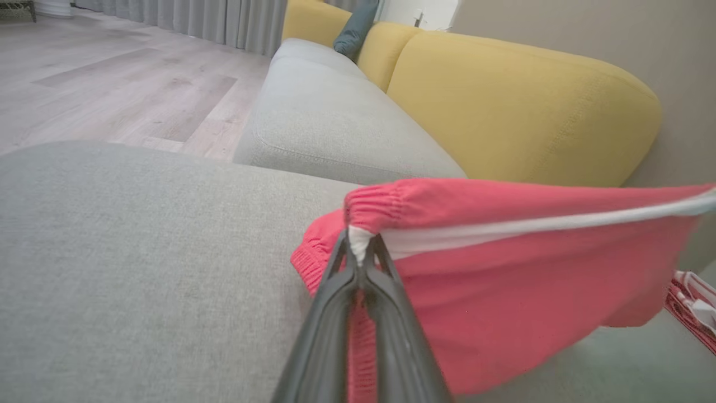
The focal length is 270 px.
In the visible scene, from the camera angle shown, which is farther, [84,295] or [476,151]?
[476,151]

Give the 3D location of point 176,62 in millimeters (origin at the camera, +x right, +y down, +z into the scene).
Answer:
(-1309, -1087, 1918)

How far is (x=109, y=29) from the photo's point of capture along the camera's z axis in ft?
7.079

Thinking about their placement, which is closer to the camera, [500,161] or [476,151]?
[500,161]

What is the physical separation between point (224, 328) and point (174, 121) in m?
1.338

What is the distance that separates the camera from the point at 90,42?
1749 millimetres

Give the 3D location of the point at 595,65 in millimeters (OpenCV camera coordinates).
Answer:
(491, -306, 540)

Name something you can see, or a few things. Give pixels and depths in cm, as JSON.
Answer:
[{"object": "yellow backrest", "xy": [519, 106], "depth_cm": 64.1}]

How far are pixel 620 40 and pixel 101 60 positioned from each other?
243.4 centimetres

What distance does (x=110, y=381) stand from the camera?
0.435ft

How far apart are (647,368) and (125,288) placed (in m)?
0.456

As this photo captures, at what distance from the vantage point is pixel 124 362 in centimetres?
14.0

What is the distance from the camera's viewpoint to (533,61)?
647 millimetres

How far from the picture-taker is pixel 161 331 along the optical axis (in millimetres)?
158

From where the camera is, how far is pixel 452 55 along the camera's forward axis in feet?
3.120

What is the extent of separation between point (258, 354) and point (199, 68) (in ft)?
7.926

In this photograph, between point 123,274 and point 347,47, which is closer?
point 123,274

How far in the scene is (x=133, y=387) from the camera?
134 mm
